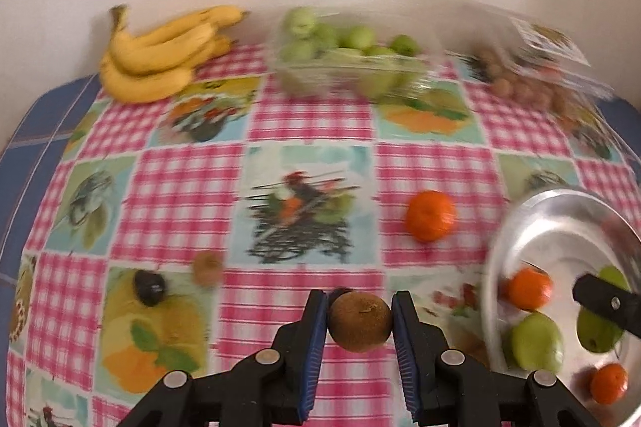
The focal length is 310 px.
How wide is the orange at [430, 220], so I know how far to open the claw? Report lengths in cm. My estimate is 3.8 centimetres.
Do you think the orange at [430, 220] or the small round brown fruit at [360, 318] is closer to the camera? The small round brown fruit sits closer.
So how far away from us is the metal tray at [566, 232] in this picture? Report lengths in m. Its depth is about 0.250 metres.
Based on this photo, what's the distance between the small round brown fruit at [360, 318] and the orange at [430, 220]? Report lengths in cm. I'd say 12.5 centimetres.
